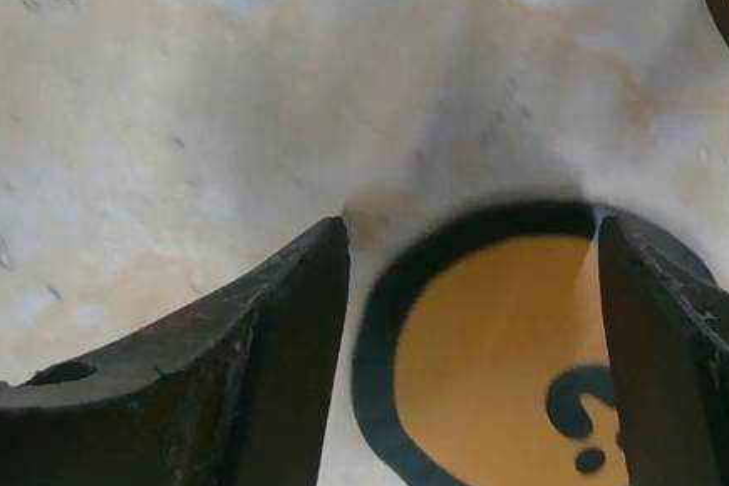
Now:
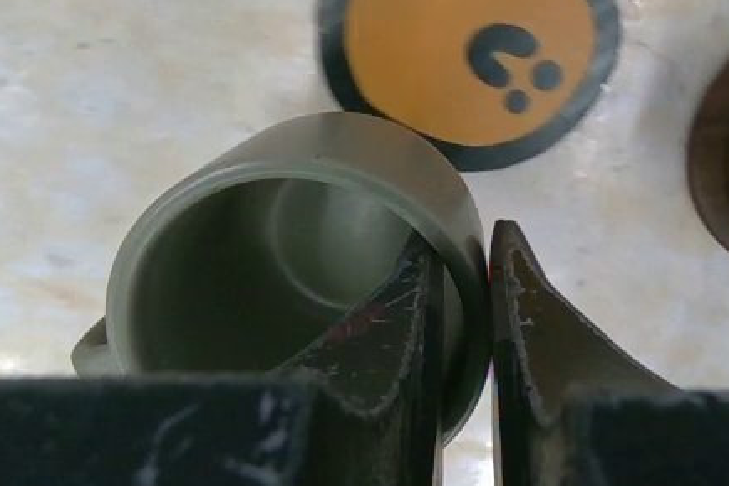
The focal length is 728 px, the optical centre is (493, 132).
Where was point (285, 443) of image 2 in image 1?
on the gripper
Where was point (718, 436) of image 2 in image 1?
on the gripper
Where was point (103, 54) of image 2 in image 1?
hidden
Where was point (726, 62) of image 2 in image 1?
out of view
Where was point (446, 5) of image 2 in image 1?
hidden
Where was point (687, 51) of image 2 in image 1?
out of view
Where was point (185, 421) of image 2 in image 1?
on the gripper
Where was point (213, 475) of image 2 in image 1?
on the gripper
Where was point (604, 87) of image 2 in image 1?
out of view
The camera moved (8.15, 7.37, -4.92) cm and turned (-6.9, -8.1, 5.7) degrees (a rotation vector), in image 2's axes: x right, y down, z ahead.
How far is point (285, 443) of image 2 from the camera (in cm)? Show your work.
Same point in image 1: it moves with the camera, so can't triangulate
Depth ~ 3.2 cm
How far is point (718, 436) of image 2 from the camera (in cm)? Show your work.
Same point in image 1: it moves with the camera, so can't triangulate
Depth ~ 3.2 cm
